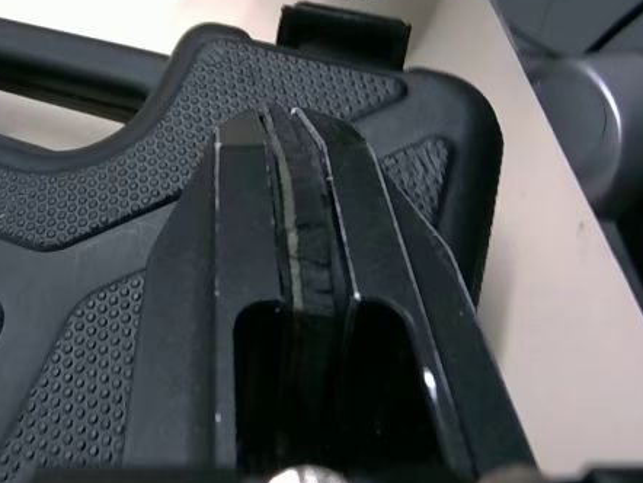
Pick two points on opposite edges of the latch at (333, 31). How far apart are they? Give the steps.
Actual size ≈ 3.1 cm
Endpoints: (280, 21), (406, 46)
Size in the image = √((406 − 280)² + (46 − 21)²) = 128 px
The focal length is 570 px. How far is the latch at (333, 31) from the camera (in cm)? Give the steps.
Distance = focal length × actual size ÷ size in the image = 570 × 3.1 ÷ 128 = 13.8 cm
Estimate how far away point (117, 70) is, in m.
0.154
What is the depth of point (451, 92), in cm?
10.9
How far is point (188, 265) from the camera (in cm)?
6.1
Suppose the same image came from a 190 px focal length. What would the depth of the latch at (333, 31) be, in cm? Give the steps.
Distance = focal length × actual size ÷ size in the image = 190 × 3.1 ÷ 128 = 4.6 cm
